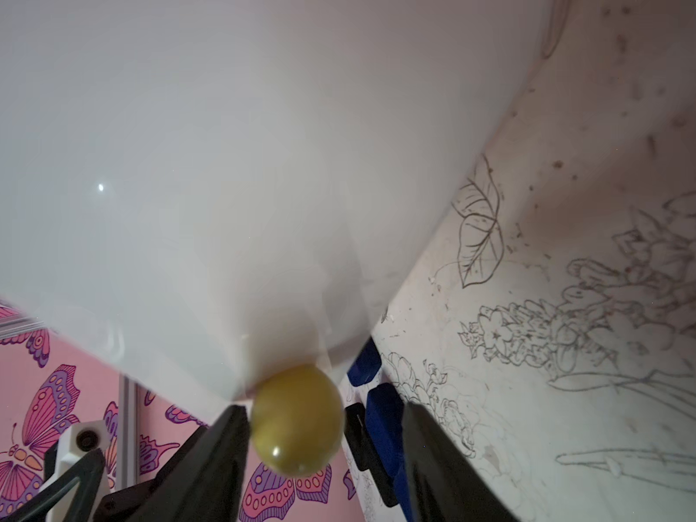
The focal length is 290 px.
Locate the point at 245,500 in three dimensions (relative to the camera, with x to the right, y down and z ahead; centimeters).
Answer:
(-19.3, 41.6, 54.0)

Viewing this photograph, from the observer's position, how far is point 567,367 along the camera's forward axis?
116 mm

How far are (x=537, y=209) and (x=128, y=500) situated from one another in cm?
35.8

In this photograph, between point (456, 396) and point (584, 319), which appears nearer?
point (584, 319)

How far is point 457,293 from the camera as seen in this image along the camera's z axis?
0.162 metres

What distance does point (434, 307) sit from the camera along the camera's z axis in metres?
0.184

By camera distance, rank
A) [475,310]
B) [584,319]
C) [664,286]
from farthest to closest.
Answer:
[475,310], [584,319], [664,286]

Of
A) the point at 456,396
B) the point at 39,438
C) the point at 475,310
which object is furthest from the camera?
the point at 39,438

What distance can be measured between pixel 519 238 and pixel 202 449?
0.418 ft

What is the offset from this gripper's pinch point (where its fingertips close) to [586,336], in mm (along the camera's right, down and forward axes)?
(88, -25, 12)

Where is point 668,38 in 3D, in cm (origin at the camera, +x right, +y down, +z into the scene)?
(7.5, -4.9, 7.5)

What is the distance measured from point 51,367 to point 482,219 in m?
0.887

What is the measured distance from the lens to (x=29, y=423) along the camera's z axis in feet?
1.786

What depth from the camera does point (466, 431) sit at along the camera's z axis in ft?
0.596

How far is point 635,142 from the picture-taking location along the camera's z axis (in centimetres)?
8.5

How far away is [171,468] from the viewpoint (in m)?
0.267

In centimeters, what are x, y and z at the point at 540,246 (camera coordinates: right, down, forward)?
(7.1, -0.5, 11.5)

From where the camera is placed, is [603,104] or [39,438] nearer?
[603,104]

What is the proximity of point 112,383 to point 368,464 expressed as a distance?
0.613m

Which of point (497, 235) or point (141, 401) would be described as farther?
point (141, 401)

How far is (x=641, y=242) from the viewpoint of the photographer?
89 millimetres

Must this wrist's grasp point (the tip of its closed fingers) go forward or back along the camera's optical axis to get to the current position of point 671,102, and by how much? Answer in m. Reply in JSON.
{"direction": "back", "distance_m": 0.019}

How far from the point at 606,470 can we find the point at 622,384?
0.112ft

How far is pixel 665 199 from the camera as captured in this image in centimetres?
8.2

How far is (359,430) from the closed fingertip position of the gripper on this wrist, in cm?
29.0

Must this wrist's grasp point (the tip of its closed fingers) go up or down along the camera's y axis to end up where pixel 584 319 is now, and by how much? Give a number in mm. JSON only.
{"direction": "up", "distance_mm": 31}

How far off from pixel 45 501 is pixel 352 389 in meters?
0.294
